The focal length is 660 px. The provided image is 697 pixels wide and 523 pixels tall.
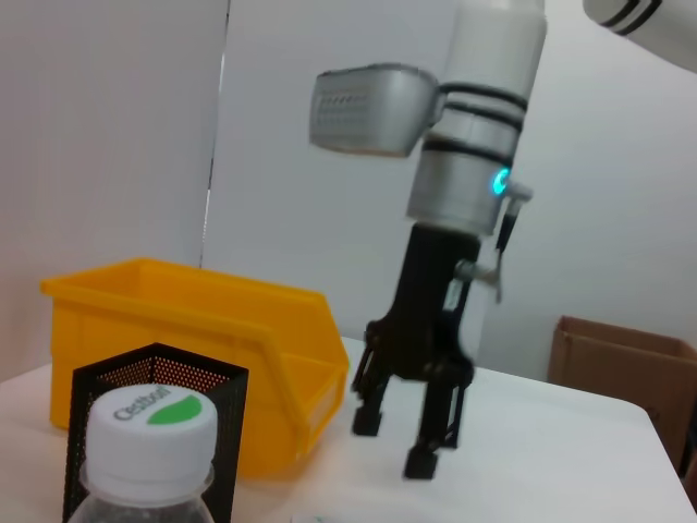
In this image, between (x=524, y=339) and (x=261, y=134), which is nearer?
(x=261, y=134)

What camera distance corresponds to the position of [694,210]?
8.547ft

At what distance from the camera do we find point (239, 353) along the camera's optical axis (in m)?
0.468

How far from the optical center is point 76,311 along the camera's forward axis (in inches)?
19.32

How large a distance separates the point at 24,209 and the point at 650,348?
2.550 metres

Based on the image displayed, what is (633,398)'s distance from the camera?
2428 mm

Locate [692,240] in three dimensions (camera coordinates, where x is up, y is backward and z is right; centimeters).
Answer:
(9.5, -262.5, 137.4)

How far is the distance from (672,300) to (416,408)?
235.9cm

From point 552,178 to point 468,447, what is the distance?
2274 mm

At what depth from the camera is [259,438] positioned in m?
0.478

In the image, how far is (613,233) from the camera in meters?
2.679

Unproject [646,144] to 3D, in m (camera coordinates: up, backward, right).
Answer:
(0.466, -2.595, 1.181)

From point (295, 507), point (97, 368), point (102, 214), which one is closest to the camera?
point (97, 368)

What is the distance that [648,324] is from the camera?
2.711 m

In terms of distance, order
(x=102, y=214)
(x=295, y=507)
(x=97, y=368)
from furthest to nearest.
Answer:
1. (x=102, y=214)
2. (x=295, y=507)
3. (x=97, y=368)

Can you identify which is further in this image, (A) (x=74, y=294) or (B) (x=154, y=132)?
(B) (x=154, y=132)

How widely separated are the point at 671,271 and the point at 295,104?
88.55 inches

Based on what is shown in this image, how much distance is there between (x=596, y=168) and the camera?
2.647m

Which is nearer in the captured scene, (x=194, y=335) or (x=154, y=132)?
(x=194, y=335)

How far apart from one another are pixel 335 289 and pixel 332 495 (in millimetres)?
455

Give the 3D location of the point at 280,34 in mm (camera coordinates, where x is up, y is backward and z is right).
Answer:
(306, -885, -80)

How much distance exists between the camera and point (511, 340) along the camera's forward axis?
2.835 metres

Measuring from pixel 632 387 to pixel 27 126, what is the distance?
2.336 meters
